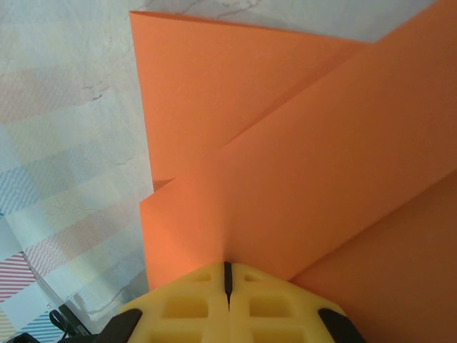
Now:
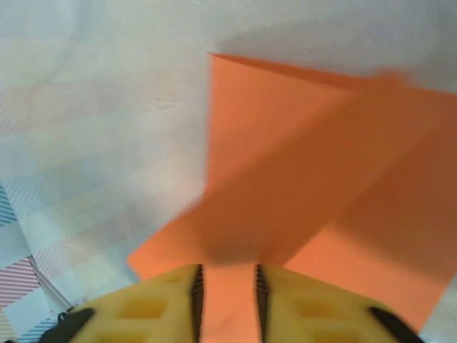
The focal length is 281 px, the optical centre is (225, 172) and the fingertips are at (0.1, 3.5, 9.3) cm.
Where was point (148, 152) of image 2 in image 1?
[93, 153]
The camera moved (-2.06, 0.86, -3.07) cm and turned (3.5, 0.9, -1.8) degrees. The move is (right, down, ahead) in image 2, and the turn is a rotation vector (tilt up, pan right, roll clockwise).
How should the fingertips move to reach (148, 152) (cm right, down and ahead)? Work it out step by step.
Match in image 1: (93, 153)
Lens distortion: small
With the camera's turn undone = (93, 153) rotated by (-3.5, -0.9, 1.8) degrees = (88, 166)
Disparity in x = 88 - 148 = -60 px
Pixels from centre = 88 - 225 = -137 px
Depth = (focal length × move right - pixels from centre × move ahead) / disparity = (281 × (-2.06) - (-137) × (-3.07)) / (-60) = (-578.86 - 420.59) / (-60) = -999.45 / (-60) = 16.7 cm
Right of the camera = (x - centre x) × depth / focal length = (148 - 225) × 16.7 / 281 = -4.6 cm
Down from the camera = (y - centre y) × depth / focal length = (152 - 172) × 16.7 / 281 = -1.2 cm
Offset = (right, down, depth) - fingertips = (-4.6, -1.2, 16.7) - (0.1, 3.5, 9.3) = (-4.7, -4.7, 7.4) cm
Between the fingers? no
